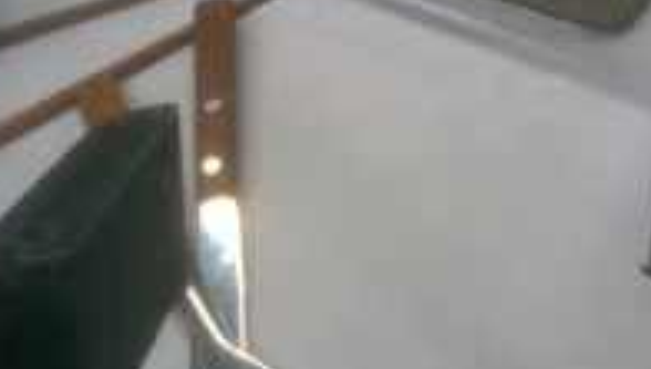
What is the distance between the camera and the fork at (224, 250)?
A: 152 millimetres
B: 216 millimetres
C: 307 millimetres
B
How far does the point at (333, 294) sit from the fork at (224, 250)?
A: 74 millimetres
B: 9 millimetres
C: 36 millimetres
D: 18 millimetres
C
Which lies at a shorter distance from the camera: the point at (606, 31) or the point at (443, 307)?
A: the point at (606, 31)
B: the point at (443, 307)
B
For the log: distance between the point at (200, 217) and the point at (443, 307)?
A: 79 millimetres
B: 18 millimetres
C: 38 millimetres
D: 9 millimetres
A
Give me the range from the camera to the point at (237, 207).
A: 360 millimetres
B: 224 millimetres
B
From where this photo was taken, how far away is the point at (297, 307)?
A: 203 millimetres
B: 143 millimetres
A
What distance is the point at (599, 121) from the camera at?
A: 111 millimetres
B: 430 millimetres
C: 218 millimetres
C
